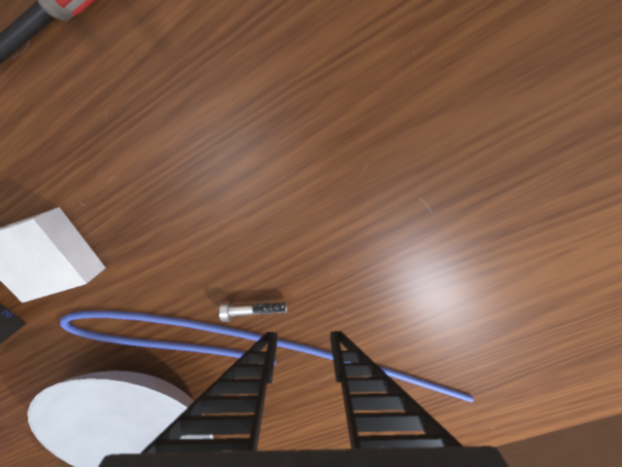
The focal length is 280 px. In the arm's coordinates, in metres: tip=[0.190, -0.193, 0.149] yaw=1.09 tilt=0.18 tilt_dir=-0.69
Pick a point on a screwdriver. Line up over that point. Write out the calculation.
Screwdriver: at (37, 22)
Where the gripper would land: (308, 231)
Error right in the picture ~ -0.150 m
Error up in the picture ~ 0.133 m
Picture right, in the arm's axes = (cos(yaw), sin(yaw)) = (cos(1.09), sin(1.09)) = (0.462, 0.887)
Picture up, in the arm's axes = (-sin(yaw), cos(yaw)) = (-0.887, 0.462)
Move = error right * picture right + error up * picture up = -0.150 * (0.462, 0.887) + 0.133 * (-0.887, 0.462) = (-0.187, -0.072) m
Goal = tip + move = (0.190, -0.193) + (-0.187, -0.072) = (0.003, -0.265) m
Length of the move = sqrt((-0.187)**2 + (-0.072)**2) = 0.200 m
Lined up before the move (within 0.02 m)? 0.200 >= 0.02, so no
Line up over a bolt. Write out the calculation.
Bolt: at (249, 309)
Where the gripper would land: (308, 231)
Error right in the picture ~ -0.051 m
Error up in the picture ~ -0.069 m
Picture right, in the arm's axes = (cos(yaw), sin(yaw)) = (cos(1.09), sin(1.09)) = (0.462, 0.887)
Picture up, in the arm's axes = (-sin(yaw), cos(yaw)) = (-0.887, 0.462)
Move = error right * picture right + error up * picture up = -0.051 * (0.462, 0.887) + (-0.069) * (-0.887, 0.462) = (0.038, -0.077) m
Goal = tip + move = (0.190, -0.193) + (0.038, -0.077) = (0.228, -0.270) m
Length of the move = sqrt(0.038**2 + (-0.077)**2) = 0.086 m
Lined up before the move (within 0.02 m)? 0.086 >= 0.02, so no
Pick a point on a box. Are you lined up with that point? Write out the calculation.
Box: at (45, 256)
Where the gripper would land: (308, 231)
Error right in the picture ~ -0.196 m
Error up in the picture ~ -0.012 m
Picture right, in the arm's axes = (cos(yaw), sin(yaw)) = (cos(1.09), sin(1.09)) = (0.462, 0.887)
Picture up, in the arm's axes = (-sin(yaw), cos(yaw)) = (-0.887, 0.462)
Move = error right * picture right + error up * picture up = -0.196 * (0.462, 0.887) + (-0.012) * (-0.887, 0.462) = (-0.080, -0.179) m
Goal = tip + move = (0.190, -0.193) + (-0.080, -0.179) = (0.110, -0.372) m
Length of the move = sqrt((-0.080)**2 + (-0.179)**2) = 0.196 m
Lined up (within 0.02 m)? 0.196 >= 0.02, so no
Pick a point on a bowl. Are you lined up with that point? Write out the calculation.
Bowl: at (105, 414)
Where the gripper would land: (308, 231)
Error right in the picture ~ -0.236 m
Error up in the picture ~ -0.238 m
Picture right, in the arm's axes = (cos(yaw), sin(yaw)) = (cos(1.09), sin(1.09)) = (0.462, 0.887)
Picture up, in the arm's axes = (-sin(yaw), cos(yaw)) = (-0.887, 0.462)
Move = error right * picture right + error up * picture up = -0.236 * (0.462, 0.887) + (-0.238) * (-0.887, 0.462) = (0.102, -0.319) m
Goal = tip + move = (0.190, -0.193) + (0.102, -0.319) = (0.292, -0.512) m
Length of the move = sqrt(0.102**2 + (-0.319)**2) = 0.335 m
Lined up (within 0.02 m)? 0.335 >= 0.02, so no
